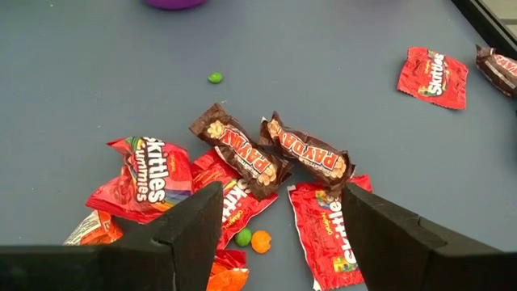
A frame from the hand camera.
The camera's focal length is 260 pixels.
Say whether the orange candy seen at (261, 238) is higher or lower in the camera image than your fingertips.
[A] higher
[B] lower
[B] lower
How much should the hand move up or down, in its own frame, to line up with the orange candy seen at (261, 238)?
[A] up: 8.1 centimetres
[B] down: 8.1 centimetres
[B] down: 8.1 centimetres
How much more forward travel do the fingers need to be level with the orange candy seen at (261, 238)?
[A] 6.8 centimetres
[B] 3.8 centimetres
[A] 6.8 centimetres
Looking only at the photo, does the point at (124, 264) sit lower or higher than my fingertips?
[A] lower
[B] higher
[A] lower
